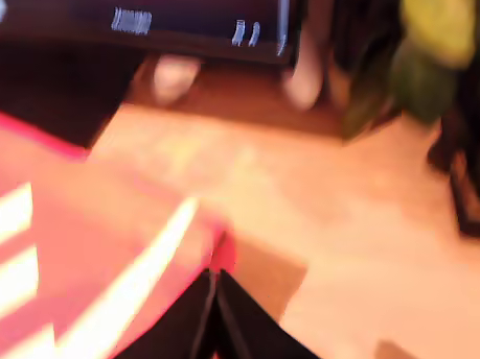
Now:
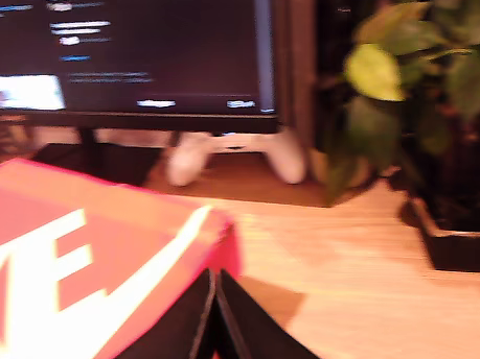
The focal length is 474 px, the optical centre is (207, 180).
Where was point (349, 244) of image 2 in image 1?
[365, 199]
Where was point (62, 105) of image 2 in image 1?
[4, 9]
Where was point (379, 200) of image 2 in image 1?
[405, 137]
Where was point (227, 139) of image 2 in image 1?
hidden
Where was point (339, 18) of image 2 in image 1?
out of view
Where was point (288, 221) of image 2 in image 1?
[294, 161]
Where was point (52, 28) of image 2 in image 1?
out of view
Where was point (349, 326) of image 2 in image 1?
[357, 314]
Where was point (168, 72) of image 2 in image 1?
out of view
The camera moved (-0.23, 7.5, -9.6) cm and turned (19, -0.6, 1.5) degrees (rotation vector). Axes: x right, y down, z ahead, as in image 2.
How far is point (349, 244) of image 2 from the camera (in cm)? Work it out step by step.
Match in image 1: (365, 199)
Lens distortion: small
Corrected for the turn = (365, 199) rotated by (-19, 0.6, -1.5) degrees = (385, 360)
Parallax in y = 360 - 244 = 116 px
Pixels from centre = 360 - 180 = 180 px
Depth = (focal length * move down - pixels from centre * move ahead) / parallax = (474 * 7.5 - 180 * (-9.6)) / 116 = (3555 - (-1728)) / 116 = 5283 / 116 = 45.5 cm
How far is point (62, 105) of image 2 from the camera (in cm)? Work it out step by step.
Match in image 1: (4, 9)
Lens distortion: small
Corrected for the turn = (4, 9) rotated by (-19, 0.6, -1.5) degrees = (19, 178)
Parallax in y = 178 - 105 = 73 px
Pixels from centre = 178 - 180 = -2 px
Depth = (focal length * move down - pixels from centre * move ahead) / parallax = (474 * 7.5 - (-2) * (-9.6)) / 73 = (3555 - 19.2) / 73 = 3535.8 / 73 = 48.4 cm
